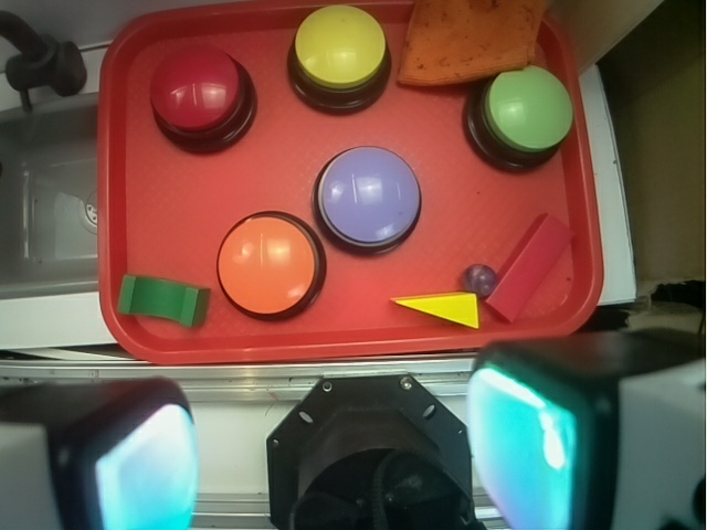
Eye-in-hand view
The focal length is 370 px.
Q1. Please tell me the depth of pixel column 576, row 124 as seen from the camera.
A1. approx. 298 millimetres

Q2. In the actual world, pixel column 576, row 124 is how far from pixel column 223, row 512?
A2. approx. 437 millimetres

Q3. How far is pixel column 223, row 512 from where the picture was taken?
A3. approx. 282 millimetres

